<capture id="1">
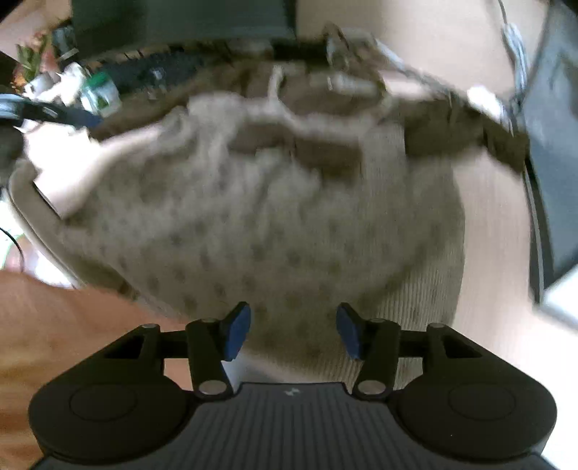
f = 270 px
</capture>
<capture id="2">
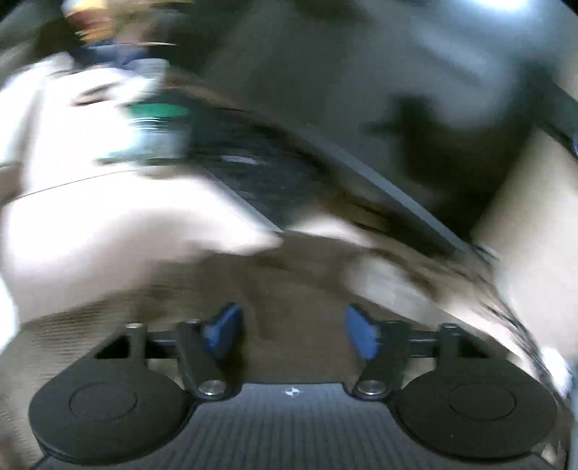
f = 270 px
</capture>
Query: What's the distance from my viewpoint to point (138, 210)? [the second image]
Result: 245 mm.
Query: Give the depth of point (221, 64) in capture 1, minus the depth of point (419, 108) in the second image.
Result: 222 mm.
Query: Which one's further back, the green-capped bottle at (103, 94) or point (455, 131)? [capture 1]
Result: The green-capped bottle at (103, 94).
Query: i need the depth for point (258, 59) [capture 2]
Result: 339 mm.
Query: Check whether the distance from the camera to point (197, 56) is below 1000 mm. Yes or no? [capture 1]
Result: Yes.
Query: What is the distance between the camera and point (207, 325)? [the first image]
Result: 92 mm.
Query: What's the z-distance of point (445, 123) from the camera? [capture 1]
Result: 290 mm.
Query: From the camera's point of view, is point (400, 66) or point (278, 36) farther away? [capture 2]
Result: Point (278, 36).
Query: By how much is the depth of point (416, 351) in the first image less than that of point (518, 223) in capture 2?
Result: 253 mm.
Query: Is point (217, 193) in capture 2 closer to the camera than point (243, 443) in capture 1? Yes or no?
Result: No.
